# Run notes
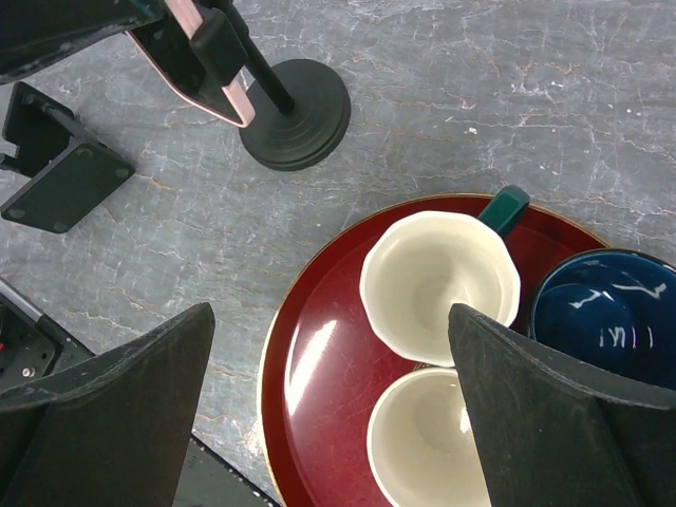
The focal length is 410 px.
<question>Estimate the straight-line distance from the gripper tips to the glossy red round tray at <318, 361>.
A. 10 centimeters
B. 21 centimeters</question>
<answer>B.</answer>
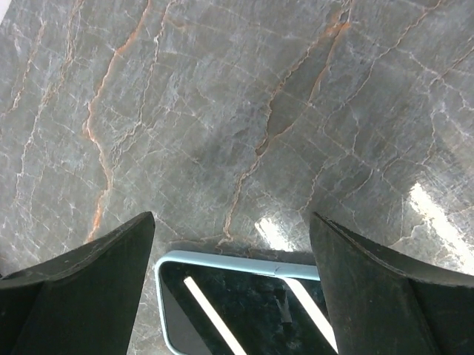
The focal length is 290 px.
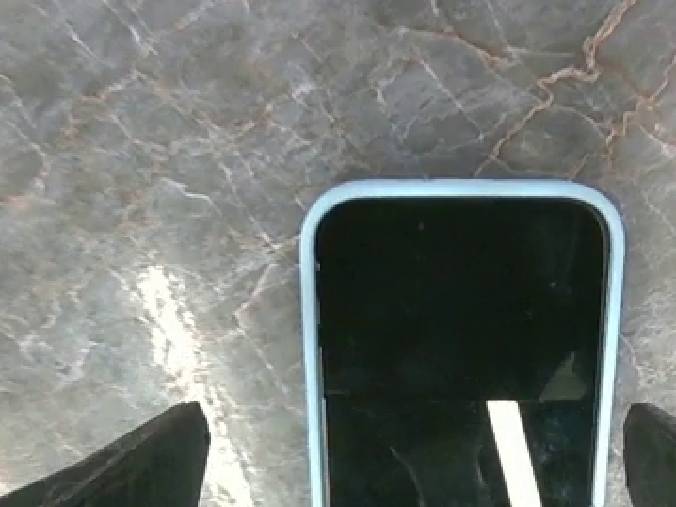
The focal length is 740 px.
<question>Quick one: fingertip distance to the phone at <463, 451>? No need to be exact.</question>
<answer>4 centimeters</answer>
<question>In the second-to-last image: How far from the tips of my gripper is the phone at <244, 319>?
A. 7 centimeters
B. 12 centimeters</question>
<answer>A.</answer>
